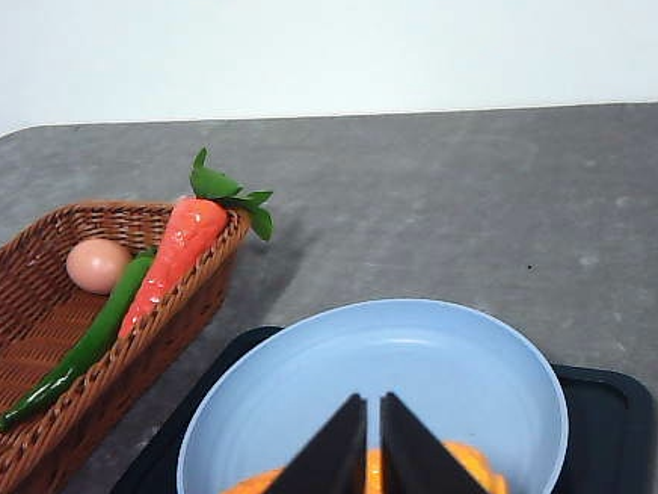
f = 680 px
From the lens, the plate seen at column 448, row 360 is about 393 mm away.
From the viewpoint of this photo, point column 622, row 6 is 616 mm away.
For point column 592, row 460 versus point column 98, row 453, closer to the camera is point column 592, row 460.
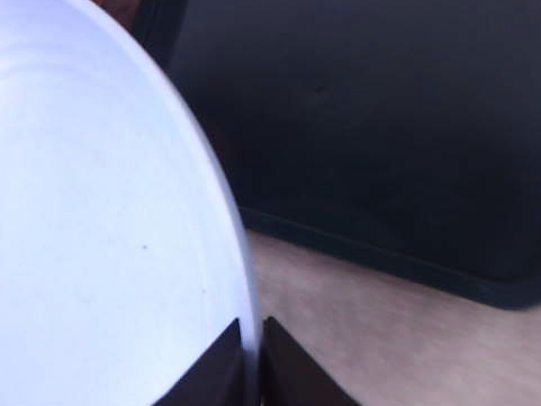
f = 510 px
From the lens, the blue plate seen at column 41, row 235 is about 172 mm away.
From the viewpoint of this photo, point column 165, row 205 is 145 mm away.
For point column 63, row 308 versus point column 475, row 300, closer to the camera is point column 63, row 308.
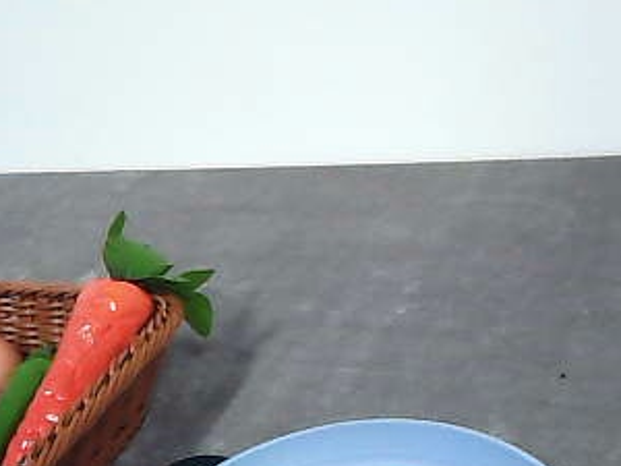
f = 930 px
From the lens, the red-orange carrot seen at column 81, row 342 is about 476 mm away.
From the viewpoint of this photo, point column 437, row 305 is 565 mm away.
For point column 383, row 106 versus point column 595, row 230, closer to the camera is point column 595, row 230.
